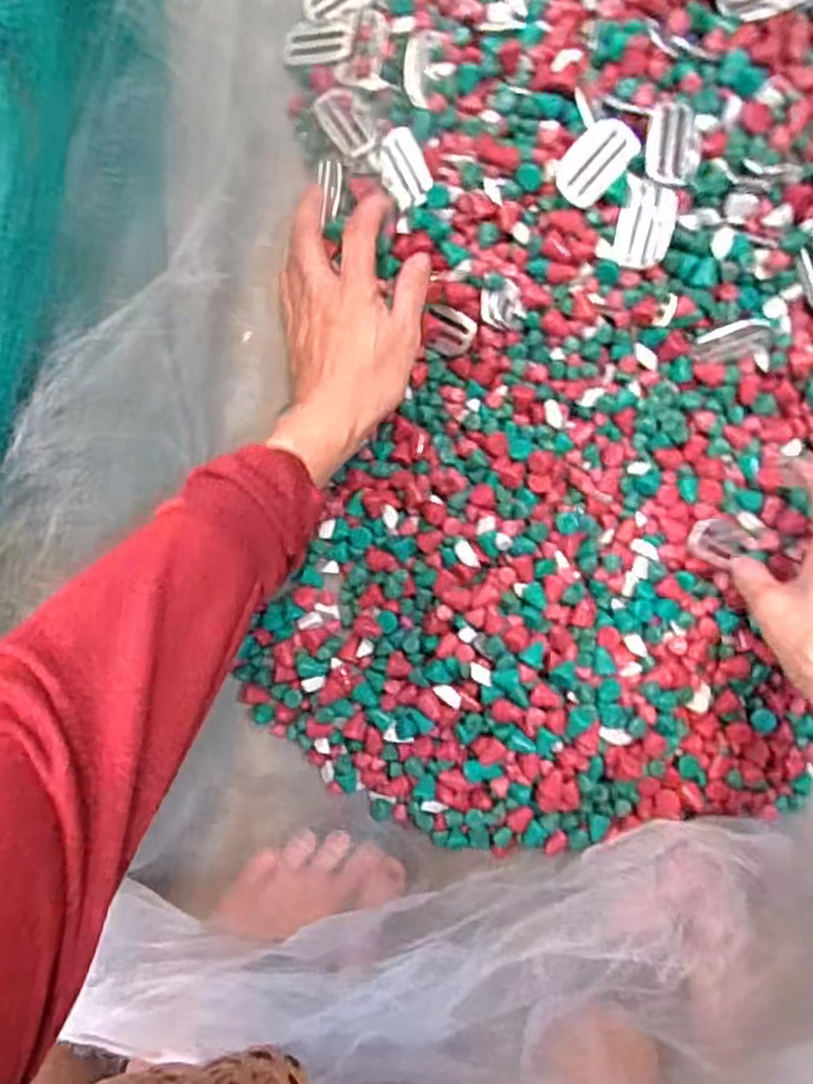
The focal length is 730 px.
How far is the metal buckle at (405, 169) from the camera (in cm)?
44.7
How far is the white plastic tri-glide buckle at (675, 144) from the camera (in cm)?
39.7
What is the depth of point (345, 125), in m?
0.445
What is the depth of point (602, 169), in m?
0.404
